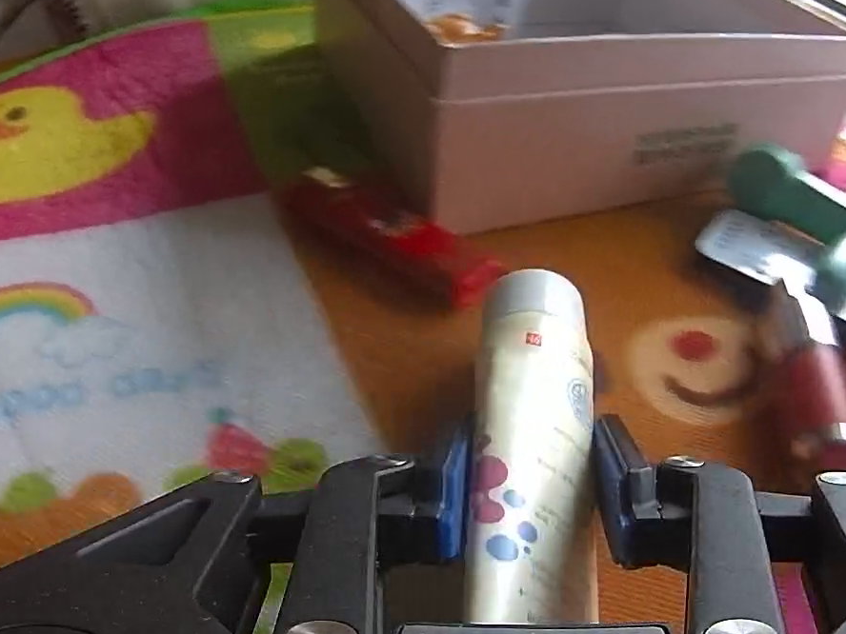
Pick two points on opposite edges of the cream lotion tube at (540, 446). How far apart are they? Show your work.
True span ≈ 2.2 cm
Opposite edges: (474, 446), (591, 446)
Apparent span = 591 - 474 = 117 px
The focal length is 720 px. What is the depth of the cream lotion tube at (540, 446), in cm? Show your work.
Distance = focal length · true span / apparent span = 720 · 2.2 / 117 = 13.5 cm
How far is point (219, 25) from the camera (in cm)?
38.0
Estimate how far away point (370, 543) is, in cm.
7.8
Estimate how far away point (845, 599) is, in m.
0.071
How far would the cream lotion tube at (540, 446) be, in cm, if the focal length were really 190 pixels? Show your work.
Distance = focal length · true span / apparent span = 190 · 2.2 / 117 = 3.6 cm
